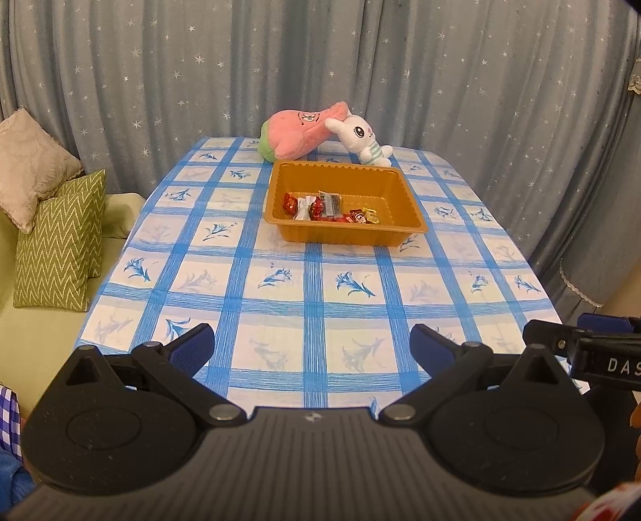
Estimate the camera's range to the point at (98,45). Answer in inches. Round it.
25 inches
From this vantage point, how far off is the point at (204,77), in inches? Round it.
30 inches
In this picture, how far from the camera is the point at (363,213), in inches? Round it.
22 inches
Figure out whether the point at (135,289) or the point at (273,126) is nearer the camera.
The point at (135,289)
